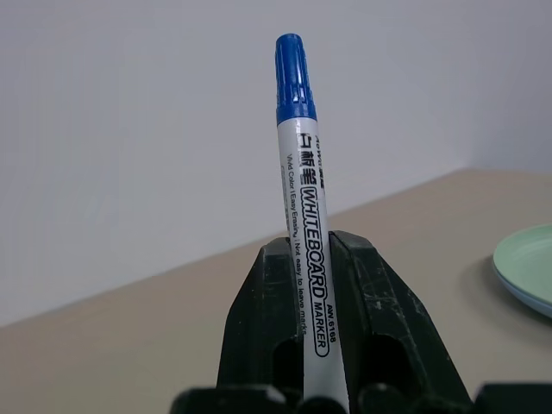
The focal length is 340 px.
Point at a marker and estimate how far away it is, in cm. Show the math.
Location: (304, 216)
Edge pixels: (287, 226), (326, 221)
Span in pixels = sqrt((326 - 287)^2 + (226 - 221)^2) = 39 px
True span ≈ 1.1 cm
Depth = focal length * true span / span in pixels = 340 * 1.1 / 39 = 9.6 cm
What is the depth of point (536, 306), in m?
0.316
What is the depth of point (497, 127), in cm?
83.1
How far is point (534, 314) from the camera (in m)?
0.322
